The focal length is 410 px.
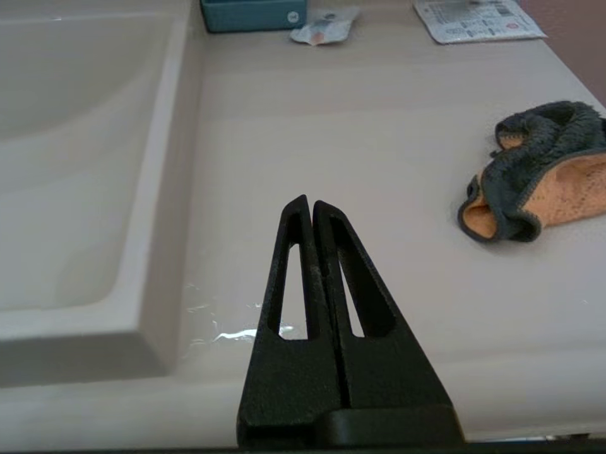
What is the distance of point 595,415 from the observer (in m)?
0.238

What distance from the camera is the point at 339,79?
42.5cm

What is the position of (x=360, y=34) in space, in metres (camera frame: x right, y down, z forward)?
(0.068, -0.229, 0.487)

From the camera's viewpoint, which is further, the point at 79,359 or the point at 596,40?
the point at 596,40

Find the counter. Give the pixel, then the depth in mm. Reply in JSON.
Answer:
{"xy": [358, 145], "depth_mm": 359}

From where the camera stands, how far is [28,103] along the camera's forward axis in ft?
1.406

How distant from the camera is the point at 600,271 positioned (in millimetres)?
273

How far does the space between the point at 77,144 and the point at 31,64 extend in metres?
0.091

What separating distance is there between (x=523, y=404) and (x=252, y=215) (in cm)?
21.0

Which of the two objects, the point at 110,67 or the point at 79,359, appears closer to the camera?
the point at 79,359

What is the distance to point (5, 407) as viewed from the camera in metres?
0.222

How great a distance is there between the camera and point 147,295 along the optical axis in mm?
210

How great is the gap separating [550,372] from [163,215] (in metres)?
0.243

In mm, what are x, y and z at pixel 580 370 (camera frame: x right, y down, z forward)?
(157, 81, 234)

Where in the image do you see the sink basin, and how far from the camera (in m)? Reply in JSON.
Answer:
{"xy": [19, 176], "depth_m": 0.407}

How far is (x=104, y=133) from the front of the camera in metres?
0.421

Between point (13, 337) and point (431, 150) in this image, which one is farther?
point (431, 150)

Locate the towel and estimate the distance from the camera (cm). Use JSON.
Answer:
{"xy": [558, 173], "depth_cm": 28.4}

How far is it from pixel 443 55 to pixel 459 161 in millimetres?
176

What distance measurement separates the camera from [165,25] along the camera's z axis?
1.294 feet
